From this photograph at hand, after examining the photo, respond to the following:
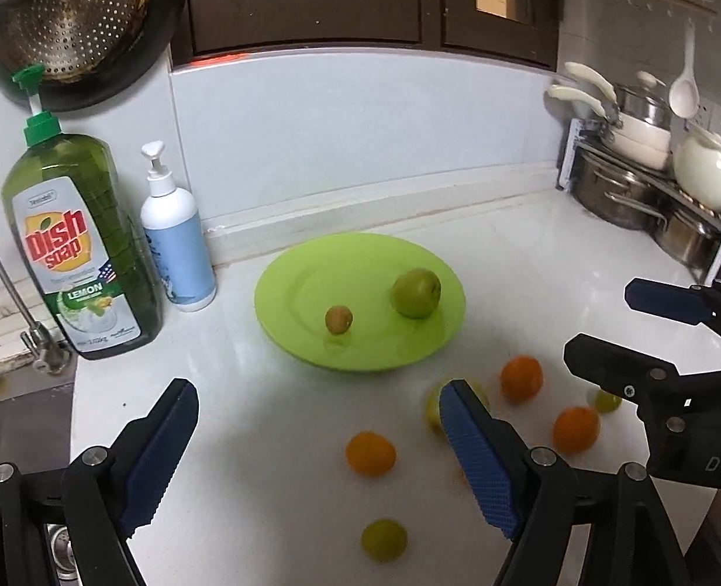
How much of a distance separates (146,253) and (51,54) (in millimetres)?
242

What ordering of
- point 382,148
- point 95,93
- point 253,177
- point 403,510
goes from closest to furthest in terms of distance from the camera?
point 403,510 → point 95,93 → point 253,177 → point 382,148

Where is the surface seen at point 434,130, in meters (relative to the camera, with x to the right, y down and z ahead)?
(0.116, -0.242, 0.493)

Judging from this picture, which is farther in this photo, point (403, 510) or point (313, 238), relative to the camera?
point (313, 238)

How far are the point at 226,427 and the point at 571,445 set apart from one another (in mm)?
283

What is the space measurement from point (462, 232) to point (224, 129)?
361 mm

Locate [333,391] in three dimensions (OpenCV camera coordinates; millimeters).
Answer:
(-23, 85, 303)

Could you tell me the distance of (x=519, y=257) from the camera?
1.568ft

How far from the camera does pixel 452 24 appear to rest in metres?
0.459

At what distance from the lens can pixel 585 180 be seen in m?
0.615

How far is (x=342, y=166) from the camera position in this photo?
461 millimetres

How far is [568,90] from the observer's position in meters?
0.510

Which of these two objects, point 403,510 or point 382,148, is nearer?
point 403,510

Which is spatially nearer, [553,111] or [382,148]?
[382,148]

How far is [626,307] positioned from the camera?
0.400 m

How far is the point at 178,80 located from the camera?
11.68 inches

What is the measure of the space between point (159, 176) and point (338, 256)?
23.3cm

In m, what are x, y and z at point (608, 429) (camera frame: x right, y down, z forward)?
(0.239, 0.127, 0.263)

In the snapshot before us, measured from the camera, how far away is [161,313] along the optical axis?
36.7cm

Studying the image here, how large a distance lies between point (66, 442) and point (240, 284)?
0.896 ft

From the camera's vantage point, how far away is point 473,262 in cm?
46.2

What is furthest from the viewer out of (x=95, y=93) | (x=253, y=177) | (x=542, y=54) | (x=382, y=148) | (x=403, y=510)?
(x=542, y=54)

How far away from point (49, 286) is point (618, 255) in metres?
0.777
